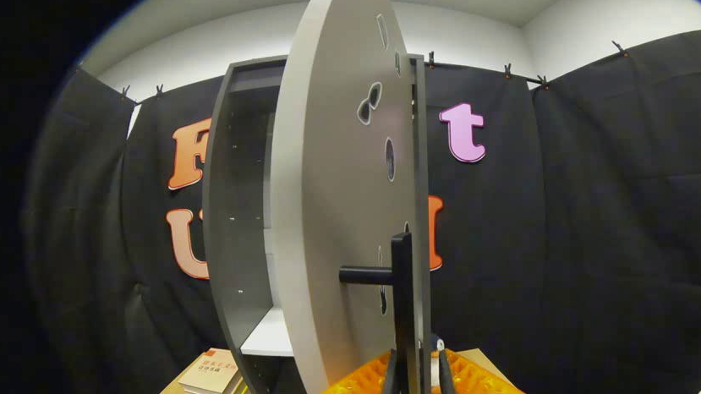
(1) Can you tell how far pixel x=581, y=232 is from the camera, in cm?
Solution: 75.9cm
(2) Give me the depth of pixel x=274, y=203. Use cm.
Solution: 11.5cm
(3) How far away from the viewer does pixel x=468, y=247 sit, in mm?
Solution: 955mm
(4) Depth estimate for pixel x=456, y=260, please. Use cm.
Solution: 95.4cm
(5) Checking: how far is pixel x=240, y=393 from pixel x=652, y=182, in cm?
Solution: 145.8cm
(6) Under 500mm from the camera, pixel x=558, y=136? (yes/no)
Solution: No
